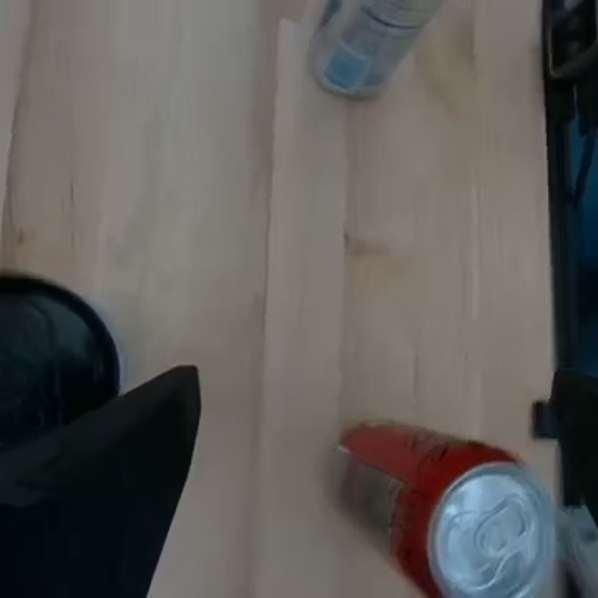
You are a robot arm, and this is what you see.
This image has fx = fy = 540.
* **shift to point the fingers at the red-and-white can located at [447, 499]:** 29 mm right, 79 mm down
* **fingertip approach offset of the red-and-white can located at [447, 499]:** 64 mm
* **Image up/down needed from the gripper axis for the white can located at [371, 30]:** up
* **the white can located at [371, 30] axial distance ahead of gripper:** 211 mm
